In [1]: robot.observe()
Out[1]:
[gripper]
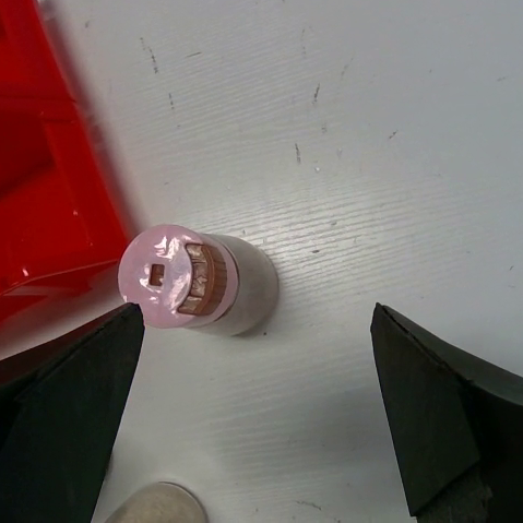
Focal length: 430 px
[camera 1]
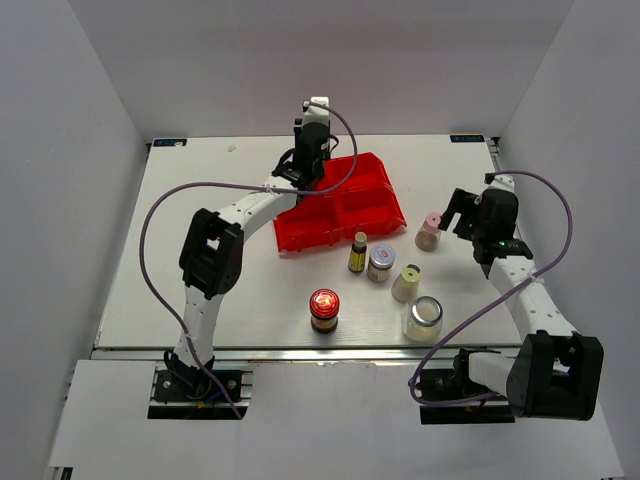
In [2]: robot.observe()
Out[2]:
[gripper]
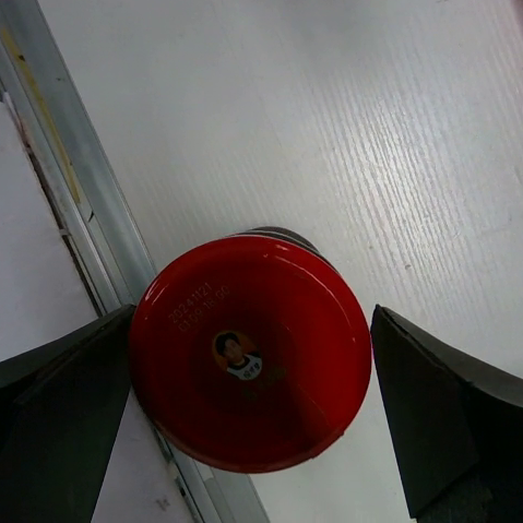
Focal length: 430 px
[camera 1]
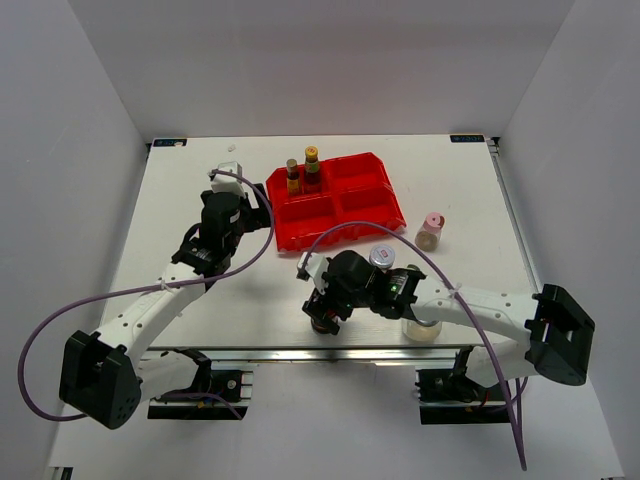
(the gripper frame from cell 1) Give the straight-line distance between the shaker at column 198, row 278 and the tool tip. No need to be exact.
about 2 in
